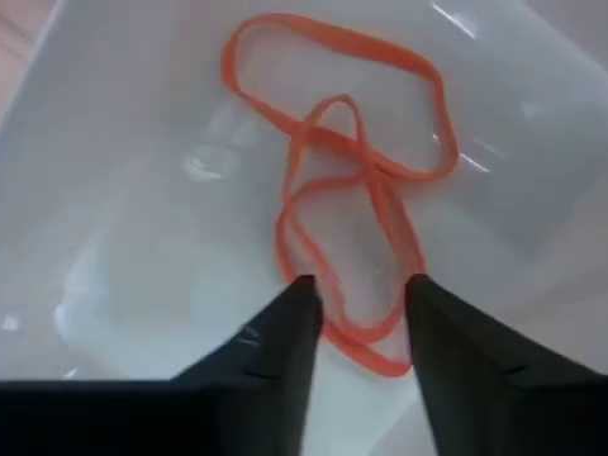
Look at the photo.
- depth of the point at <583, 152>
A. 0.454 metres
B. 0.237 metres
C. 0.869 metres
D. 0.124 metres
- D.
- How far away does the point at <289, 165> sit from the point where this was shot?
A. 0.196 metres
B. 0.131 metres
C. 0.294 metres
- B.
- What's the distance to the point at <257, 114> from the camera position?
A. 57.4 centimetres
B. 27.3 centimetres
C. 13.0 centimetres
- C.
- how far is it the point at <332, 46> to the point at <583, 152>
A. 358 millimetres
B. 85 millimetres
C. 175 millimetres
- B.
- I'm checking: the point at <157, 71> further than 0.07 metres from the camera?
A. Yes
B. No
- A.
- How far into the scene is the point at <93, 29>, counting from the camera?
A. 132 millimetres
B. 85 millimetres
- A.
